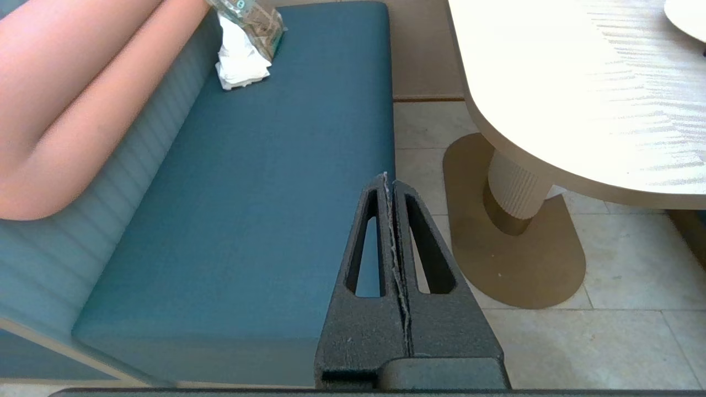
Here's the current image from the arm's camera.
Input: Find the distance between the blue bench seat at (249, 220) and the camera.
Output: 62.3 centimeters
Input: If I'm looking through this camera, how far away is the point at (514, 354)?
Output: 87.2 centimeters
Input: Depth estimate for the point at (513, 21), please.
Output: 48.5 centimeters
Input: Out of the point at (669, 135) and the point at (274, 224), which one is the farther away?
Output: the point at (274, 224)
